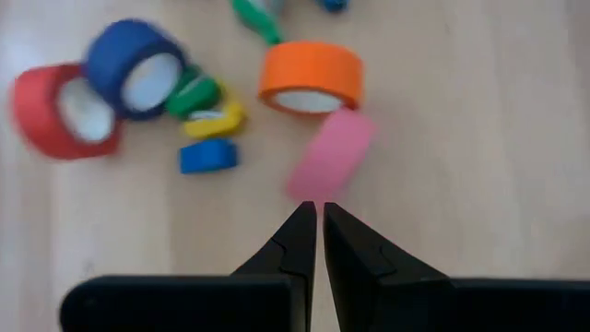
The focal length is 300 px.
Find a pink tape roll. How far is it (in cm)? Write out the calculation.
Pixel: (329, 154)
Endpoints: (302, 200), (361, 114)
Span in the image = √((361 - 302)² + (200 - 114)²) = 104 px
True span ≈ 5.5 cm
Distance from the camera = focal length · true span / span in the image = 300 · 5.5 / 104 = 15.9 cm
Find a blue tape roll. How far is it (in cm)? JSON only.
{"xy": [139, 67], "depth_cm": 18.8}
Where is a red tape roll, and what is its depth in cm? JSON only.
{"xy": [56, 110], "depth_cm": 17.4}
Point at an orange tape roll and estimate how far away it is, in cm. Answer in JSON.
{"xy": [312, 76], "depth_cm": 15.6}
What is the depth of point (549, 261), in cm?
19.2
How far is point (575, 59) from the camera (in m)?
0.20
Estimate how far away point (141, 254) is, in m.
0.23
